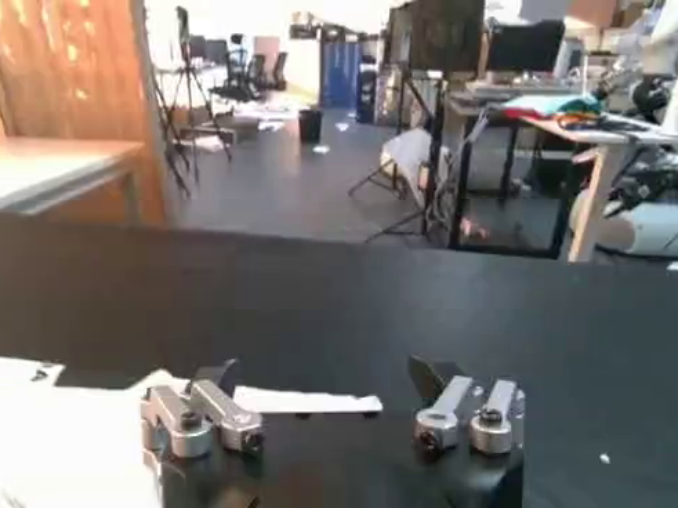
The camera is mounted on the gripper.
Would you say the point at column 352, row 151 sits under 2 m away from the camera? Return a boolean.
false
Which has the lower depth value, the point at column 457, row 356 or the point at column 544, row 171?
the point at column 457, row 356
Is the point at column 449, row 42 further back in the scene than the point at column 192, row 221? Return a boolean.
false
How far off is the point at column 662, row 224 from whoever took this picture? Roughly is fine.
2.6 m
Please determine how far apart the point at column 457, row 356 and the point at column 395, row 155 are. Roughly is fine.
3.0 m
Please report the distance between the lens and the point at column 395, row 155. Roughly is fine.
3.3 m
